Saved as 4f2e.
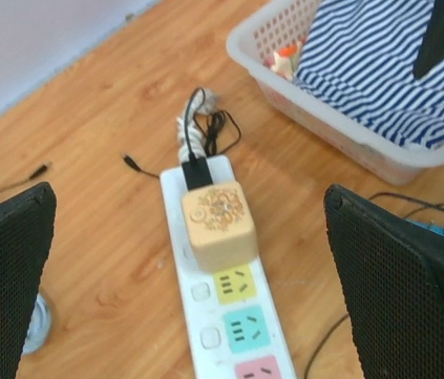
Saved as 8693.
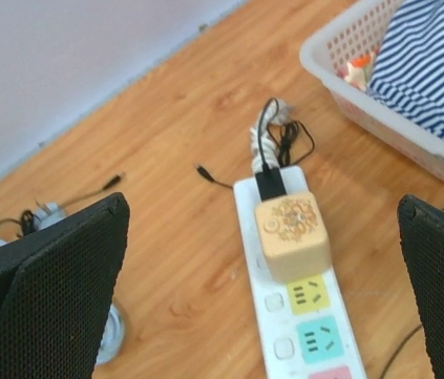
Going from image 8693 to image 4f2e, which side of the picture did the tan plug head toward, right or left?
left
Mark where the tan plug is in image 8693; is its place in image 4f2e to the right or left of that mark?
left
